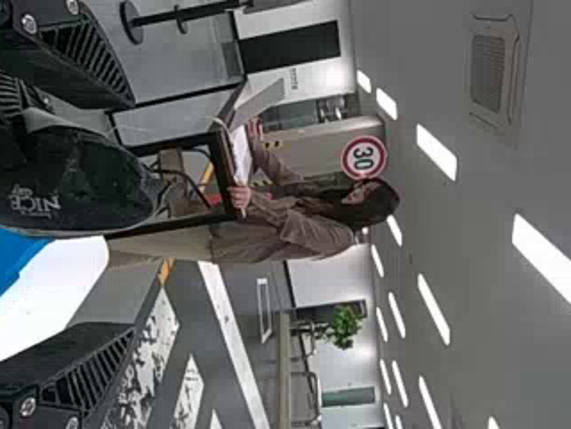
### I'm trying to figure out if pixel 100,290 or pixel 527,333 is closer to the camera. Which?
pixel 100,290

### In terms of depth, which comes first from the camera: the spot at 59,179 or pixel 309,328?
spot at 59,179

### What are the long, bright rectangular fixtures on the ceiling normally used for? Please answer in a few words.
Illuminating the indoor space

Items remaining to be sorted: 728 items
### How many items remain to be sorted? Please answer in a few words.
728 items

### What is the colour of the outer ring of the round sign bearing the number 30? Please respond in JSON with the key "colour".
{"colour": "red"}

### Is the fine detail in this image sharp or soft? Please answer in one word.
Soft

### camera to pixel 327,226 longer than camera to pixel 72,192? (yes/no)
yes

